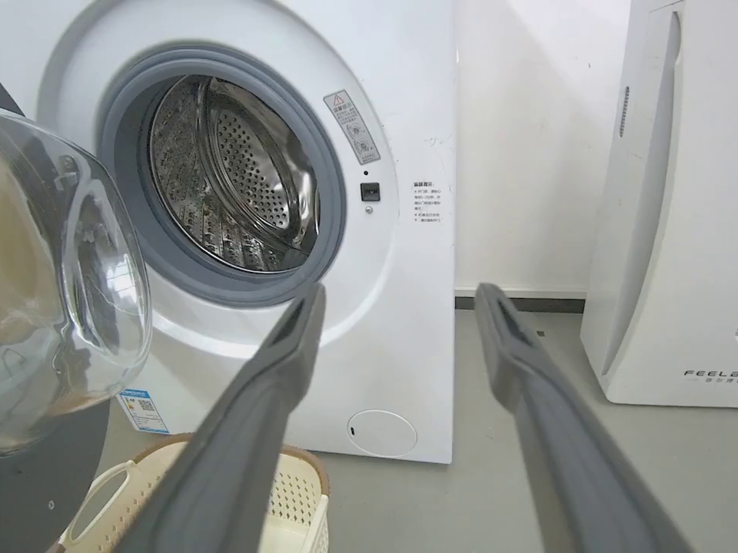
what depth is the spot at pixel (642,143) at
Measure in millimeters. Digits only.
534
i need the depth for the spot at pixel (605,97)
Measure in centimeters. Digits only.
75.0
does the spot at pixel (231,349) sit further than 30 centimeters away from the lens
yes
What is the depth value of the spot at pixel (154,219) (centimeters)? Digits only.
58.1
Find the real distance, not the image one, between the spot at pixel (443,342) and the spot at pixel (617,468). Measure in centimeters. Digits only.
45.1
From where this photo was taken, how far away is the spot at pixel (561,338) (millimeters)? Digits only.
903
